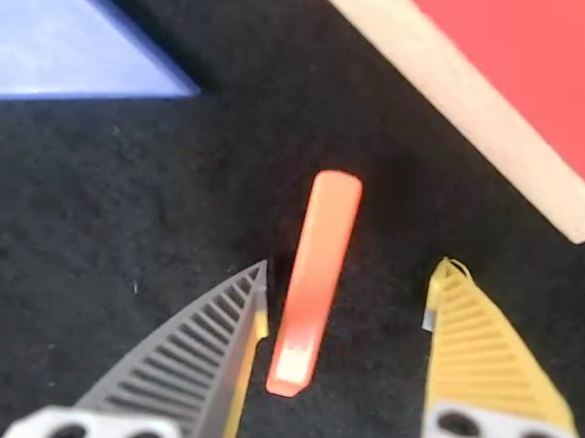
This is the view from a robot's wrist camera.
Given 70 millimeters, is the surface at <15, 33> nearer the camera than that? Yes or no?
No.
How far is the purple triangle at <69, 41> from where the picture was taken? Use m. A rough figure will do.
About 0.10 meters from the camera.
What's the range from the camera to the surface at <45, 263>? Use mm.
Somewhere near 125 millimeters.
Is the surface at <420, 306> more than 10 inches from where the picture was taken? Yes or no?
No.
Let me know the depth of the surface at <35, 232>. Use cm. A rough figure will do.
I'd estimate 12 centimeters.
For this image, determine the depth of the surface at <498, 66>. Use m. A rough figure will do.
Roughly 0.09 meters.
